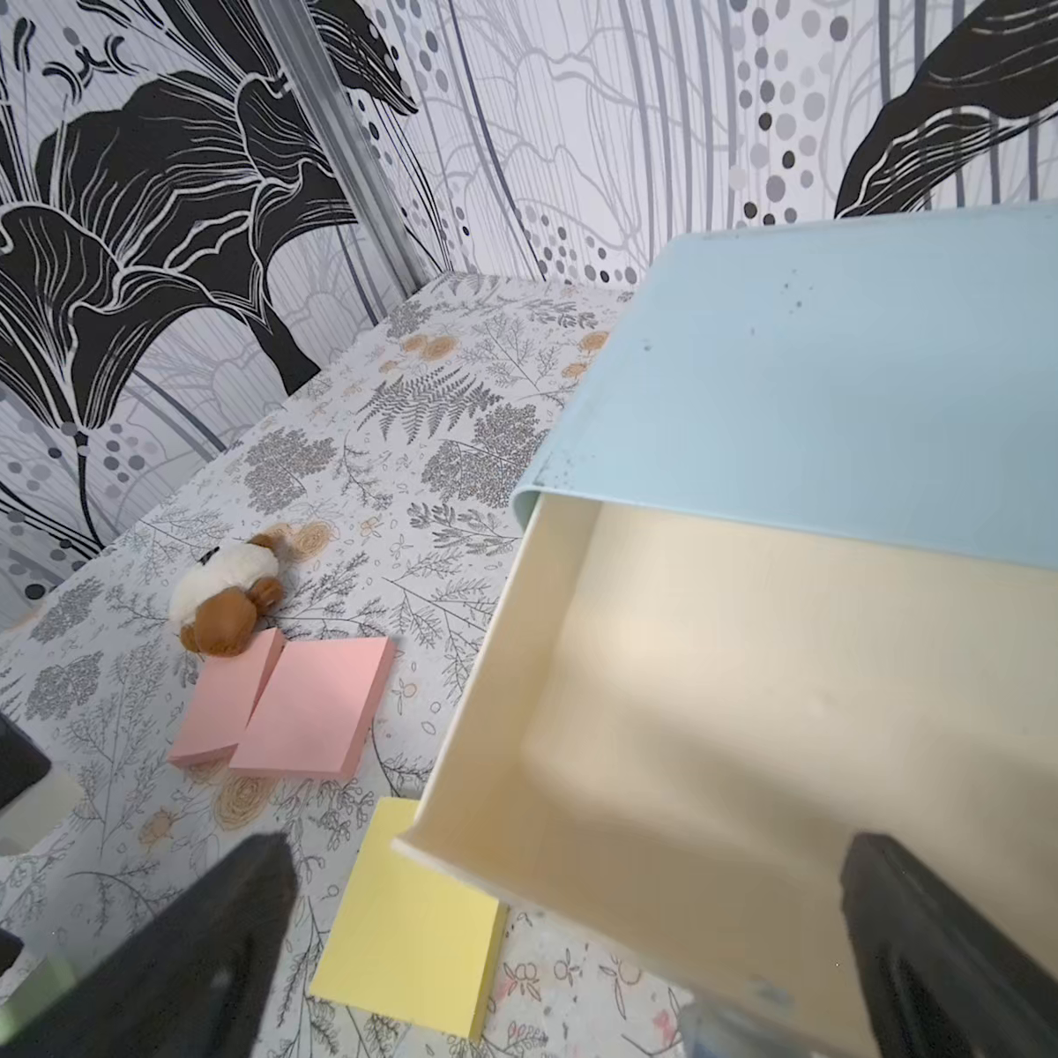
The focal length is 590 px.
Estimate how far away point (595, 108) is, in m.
0.465
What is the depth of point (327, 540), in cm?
45.5
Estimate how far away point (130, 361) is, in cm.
58.1
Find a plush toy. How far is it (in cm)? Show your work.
Pixel: (226, 592)
Edge pixels: (200, 559), (269, 611)
Size in pixels = sqrt((269 - 200)^2 + (611 - 559)^2) = 86 px
True size ≈ 5.9 cm
Distance from the camera = focal length * true size / size in pixels = 590 * 5.9 / 86 = 40.5 cm
